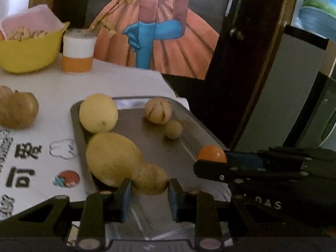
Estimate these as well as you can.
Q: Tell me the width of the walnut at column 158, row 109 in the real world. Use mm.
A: Approximately 46 millimetres.
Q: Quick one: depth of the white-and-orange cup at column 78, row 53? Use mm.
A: The camera is 436 millimetres from the white-and-orange cup at column 78, row 53.
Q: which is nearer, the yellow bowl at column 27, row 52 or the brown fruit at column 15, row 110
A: Closer: the brown fruit
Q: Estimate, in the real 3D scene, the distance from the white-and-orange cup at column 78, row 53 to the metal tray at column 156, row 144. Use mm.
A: ~300 millimetres
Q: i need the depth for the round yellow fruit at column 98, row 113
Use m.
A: Depth: 0.268 metres.
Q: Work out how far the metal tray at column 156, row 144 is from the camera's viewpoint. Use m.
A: It's 0.298 metres away.
